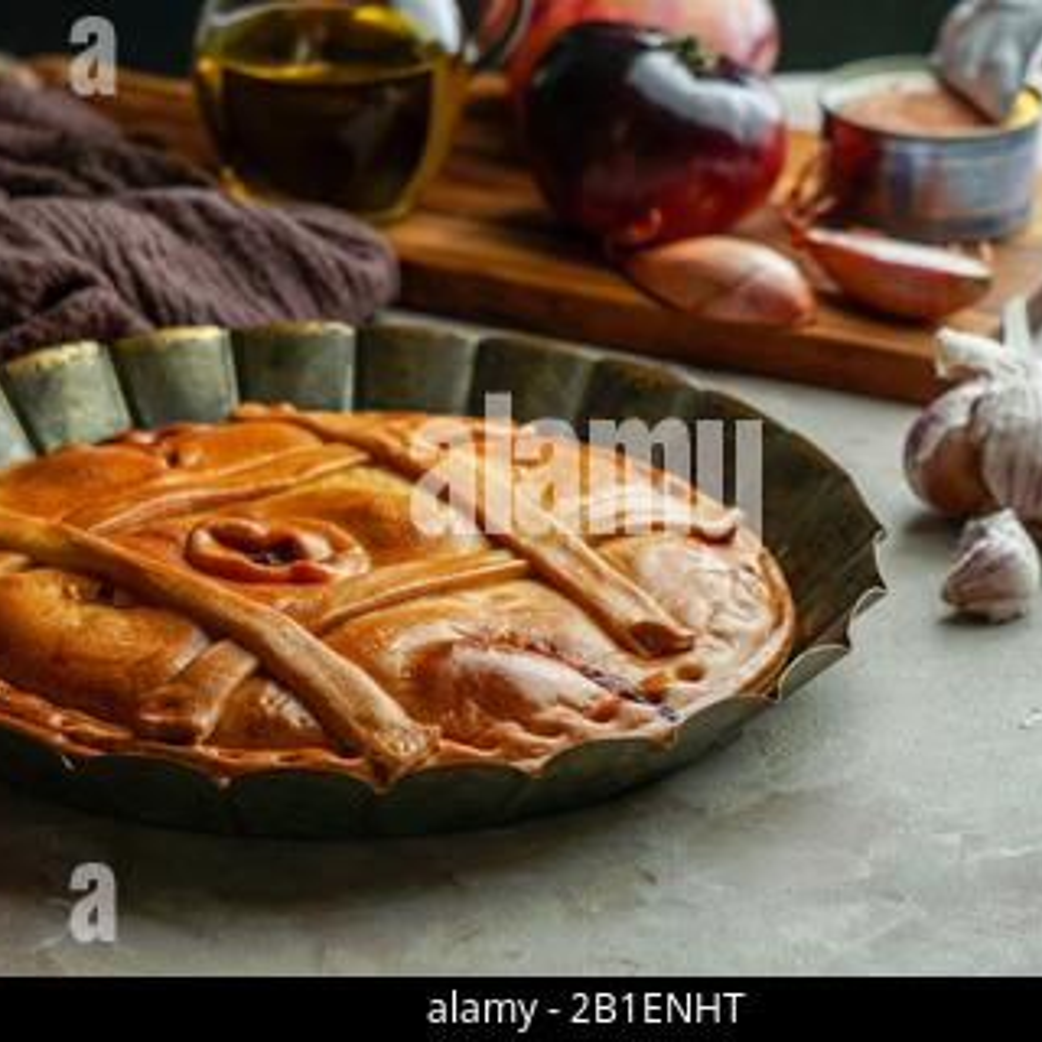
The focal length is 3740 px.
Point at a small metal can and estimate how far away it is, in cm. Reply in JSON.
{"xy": [926, 164], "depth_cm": 127.8}
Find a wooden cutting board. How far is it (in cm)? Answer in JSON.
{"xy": [591, 301], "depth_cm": 126.1}
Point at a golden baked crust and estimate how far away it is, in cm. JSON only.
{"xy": [333, 597], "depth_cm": 99.2}
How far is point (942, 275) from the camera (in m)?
1.215
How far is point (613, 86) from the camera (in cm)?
125.5
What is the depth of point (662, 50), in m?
1.263
